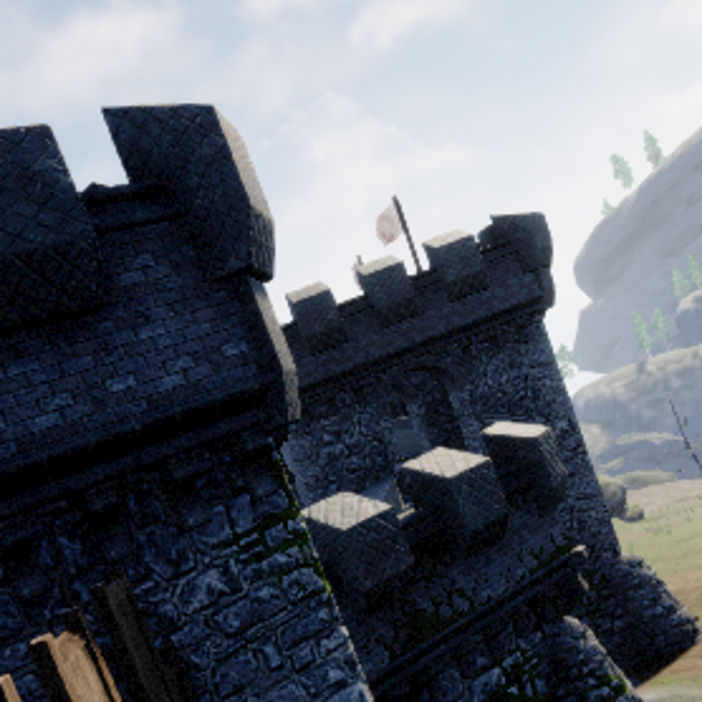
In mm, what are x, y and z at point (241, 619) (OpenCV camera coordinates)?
(-1317, 3199, 9125)

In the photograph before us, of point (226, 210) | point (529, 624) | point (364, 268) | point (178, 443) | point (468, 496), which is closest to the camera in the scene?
point (178, 443)

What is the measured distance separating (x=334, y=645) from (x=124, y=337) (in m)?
4.56

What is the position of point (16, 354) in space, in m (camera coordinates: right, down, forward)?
(-3.39, 0.06, 8.07)

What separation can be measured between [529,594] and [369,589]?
17.3ft

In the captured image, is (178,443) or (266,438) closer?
(178,443)

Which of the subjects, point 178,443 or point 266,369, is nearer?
point 178,443

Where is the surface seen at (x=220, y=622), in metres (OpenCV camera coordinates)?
(-1.54, 3.18, 8.97)

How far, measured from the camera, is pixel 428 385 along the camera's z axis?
36835 mm

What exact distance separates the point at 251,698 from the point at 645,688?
1985 cm

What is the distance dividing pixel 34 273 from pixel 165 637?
4088 millimetres

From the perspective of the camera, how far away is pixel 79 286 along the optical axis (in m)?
8.32

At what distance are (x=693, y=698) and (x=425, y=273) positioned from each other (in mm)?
15715

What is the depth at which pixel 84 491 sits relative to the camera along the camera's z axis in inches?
323

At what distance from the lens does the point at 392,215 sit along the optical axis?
39.8 m

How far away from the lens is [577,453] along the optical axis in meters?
29.1

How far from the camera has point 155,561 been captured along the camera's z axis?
28.6ft

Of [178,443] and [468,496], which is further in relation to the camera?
[468,496]

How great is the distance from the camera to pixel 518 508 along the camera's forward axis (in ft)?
62.2

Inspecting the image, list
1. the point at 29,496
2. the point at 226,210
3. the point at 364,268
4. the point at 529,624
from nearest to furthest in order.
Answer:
the point at 29,496 < the point at 226,210 < the point at 529,624 < the point at 364,268

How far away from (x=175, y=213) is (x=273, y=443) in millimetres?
2938

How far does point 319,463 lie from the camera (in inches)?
1095

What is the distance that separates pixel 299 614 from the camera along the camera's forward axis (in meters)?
9.59
